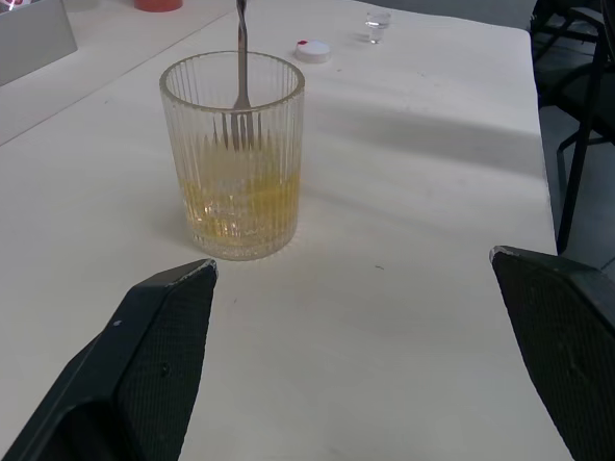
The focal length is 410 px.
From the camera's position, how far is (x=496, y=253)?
0.096 m

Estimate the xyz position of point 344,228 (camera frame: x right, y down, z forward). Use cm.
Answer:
(2.3, -0.1, 26.1)

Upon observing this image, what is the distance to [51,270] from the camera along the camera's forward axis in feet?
0.745

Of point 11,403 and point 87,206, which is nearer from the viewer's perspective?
point 11,403

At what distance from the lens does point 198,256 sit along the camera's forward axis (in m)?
0.240

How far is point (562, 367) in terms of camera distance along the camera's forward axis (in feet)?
0.238

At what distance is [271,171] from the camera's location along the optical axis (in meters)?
0.206

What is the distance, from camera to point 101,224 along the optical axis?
0.255m

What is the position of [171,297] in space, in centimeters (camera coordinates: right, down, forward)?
(-2.5, 1.2, 7.5)

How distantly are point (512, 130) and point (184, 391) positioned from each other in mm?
370

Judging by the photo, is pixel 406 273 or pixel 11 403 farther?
pixel 406 273

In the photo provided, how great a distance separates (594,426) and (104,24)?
582 millimetres

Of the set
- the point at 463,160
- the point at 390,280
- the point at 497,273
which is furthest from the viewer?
the point at 463,160

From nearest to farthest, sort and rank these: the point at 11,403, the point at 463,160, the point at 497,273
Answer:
the point at 497,273 → the point at 11,403 → the point at 463,160

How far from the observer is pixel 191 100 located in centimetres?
21.8

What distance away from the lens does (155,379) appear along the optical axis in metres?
0.066

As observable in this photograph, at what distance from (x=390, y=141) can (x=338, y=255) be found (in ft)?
0.455

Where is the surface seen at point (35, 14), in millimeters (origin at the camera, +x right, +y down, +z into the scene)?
(-249, -199, 379)

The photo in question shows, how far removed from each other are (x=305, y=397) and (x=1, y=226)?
8.25 inches

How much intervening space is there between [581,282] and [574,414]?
2.3 cm

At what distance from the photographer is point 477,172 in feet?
1.026

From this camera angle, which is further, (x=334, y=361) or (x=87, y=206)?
(x=87, y=206)

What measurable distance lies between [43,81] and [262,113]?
0.317 metres
